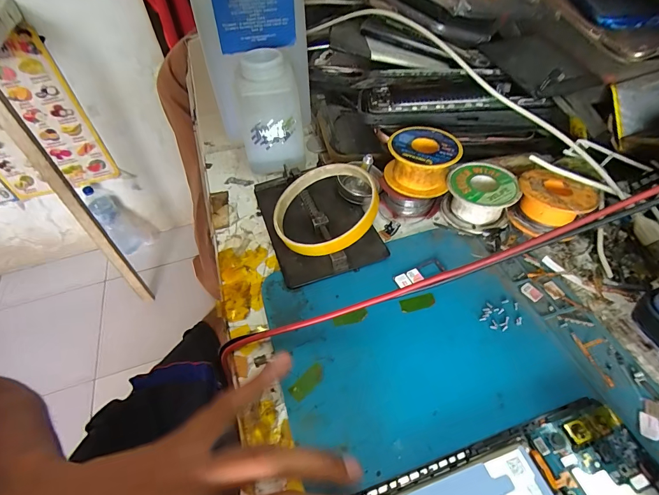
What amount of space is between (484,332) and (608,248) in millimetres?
123

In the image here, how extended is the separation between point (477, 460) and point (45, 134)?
61.33 inches

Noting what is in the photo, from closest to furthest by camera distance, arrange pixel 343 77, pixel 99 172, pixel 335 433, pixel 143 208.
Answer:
pixel 335 433
pixel 343 77
pixel 99 172
pixel 143 208

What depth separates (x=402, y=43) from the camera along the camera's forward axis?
341 millimetres

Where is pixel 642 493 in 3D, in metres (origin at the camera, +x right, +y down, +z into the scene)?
(0.142, 0.111, 0.163)

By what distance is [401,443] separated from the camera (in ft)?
0.607

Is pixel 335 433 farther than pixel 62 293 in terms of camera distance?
No

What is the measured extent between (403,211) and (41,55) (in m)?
1.352

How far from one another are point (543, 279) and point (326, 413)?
0.172 m

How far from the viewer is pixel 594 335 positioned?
0.724ft

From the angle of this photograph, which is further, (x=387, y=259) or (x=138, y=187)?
(x=138, y=187)

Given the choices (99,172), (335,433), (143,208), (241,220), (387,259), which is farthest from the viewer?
(143,208)

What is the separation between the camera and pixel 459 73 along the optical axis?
30.2 centimetres

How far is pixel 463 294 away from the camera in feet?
0.790

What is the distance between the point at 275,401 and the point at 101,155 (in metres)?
1.460

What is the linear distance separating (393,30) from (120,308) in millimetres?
1579

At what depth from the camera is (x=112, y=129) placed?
1298 millimetres

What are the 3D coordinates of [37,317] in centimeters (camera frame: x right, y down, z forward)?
(-117.9, 28.4, 144.8)

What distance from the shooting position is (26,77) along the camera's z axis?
1102 millimetres

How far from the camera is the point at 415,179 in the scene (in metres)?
0.269

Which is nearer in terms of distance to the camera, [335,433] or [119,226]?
[335,433]

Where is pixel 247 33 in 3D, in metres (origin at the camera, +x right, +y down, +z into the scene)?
(-0.072, -0.187, 0.314)

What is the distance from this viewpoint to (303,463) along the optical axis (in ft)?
0.500
